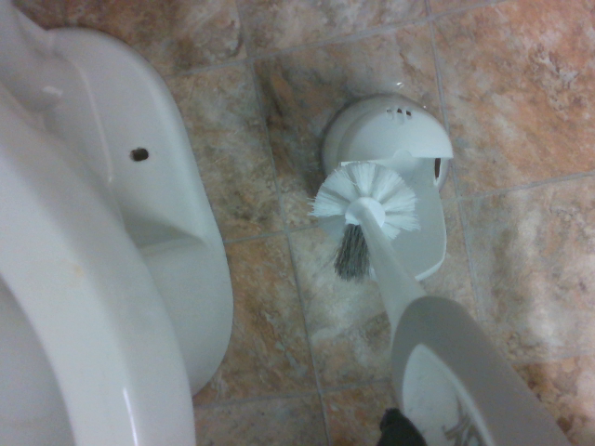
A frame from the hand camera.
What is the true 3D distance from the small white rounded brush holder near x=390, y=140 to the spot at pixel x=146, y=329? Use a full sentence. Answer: Measured in 3D, the distance from the small white rounded brush holder near x=390, y=140 to the spot at pixel x=146, y=329 is 24.1 centimetres.
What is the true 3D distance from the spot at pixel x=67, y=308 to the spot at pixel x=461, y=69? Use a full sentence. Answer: Measured in 3D, the distance from the spot at pixel x=67, y=308 to the spot at pixel x=461, y=69 is 48.2 centimetres.
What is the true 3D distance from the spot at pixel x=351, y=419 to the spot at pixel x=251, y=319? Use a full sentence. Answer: Measured in 3D, the distance from the spot at pixel x=351, y=419 to the spot at pixel x=251, y=319 is 17.1 centimetres.
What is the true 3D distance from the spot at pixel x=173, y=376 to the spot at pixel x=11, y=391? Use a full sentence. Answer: Measured in 3D, the distance from the spot at pixel x=173, y=376 to the spot at pixel x=11, y=391 is 25.9 centimetres.
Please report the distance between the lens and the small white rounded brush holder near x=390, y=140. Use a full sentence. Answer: From where the picture was taken, the small white rounded brush holder near x=390, y=140 is about 44.6 centimetres away.
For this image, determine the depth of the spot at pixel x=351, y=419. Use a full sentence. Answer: The z-distance from the camera to the spot at pixel x=351, y=419 is 68.0 centimetres.
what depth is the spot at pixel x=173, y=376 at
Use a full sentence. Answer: The distance between the lens and the spot at pixel x=173, y=376 is 32.2 centimetres.
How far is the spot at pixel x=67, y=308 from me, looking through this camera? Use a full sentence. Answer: The distance from the camera to the spot at pixel x=67, y=308 is 28.4 centimetres.
